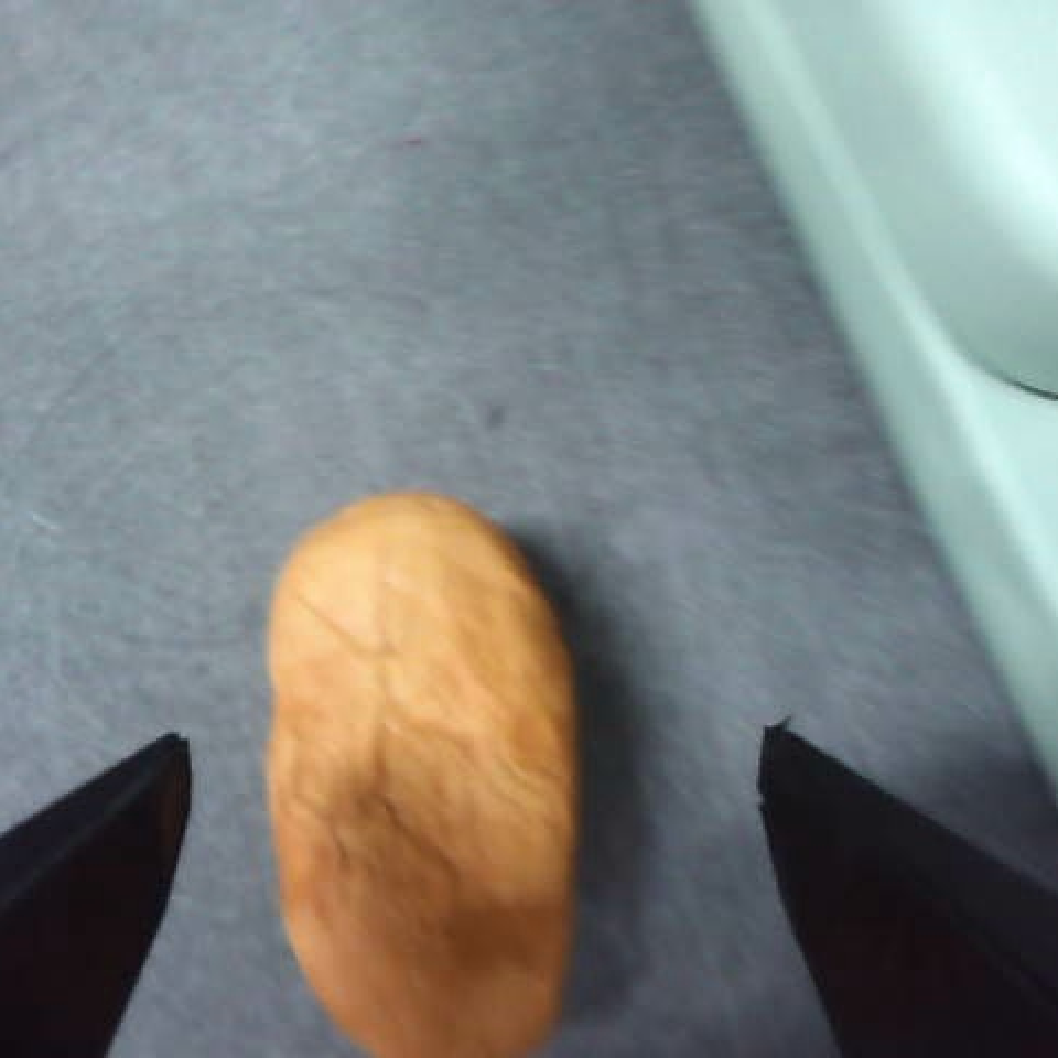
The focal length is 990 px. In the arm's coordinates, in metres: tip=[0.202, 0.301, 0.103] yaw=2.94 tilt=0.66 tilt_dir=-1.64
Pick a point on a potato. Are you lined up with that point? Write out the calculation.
Potato: at (424, 781)
Where the gripper would land, going straight down: (489, 769)
Gap right in the picture ≈ -0.009 m
Gap up in the picture ≈ -0.001 m
Picture right, in the arm's axes = (cos(yaw), sin(yaw)) = (cos(2.94), sin(2.94)) = (-0.980, 0.200)
Picture up, in the arm's axes = (-sin(yaw), cos(yaw)) = (-0.200, -0.980)
Move = gap right × picture right + gap up × picture up = -0.009 × (-0.980, 0.200) + (-0.001) × (-0.200, -0.980) = (0.009, -0.001) m
Target = tip + move = (0.202, 0.301) + (0.009, -0.001) = (0.211, 0.300) m
Distance to move = √(0.009² + (-0.001)²) = 0.009 m
Lined up (within 0.02 m)? 0.009 < 0.02, so yes
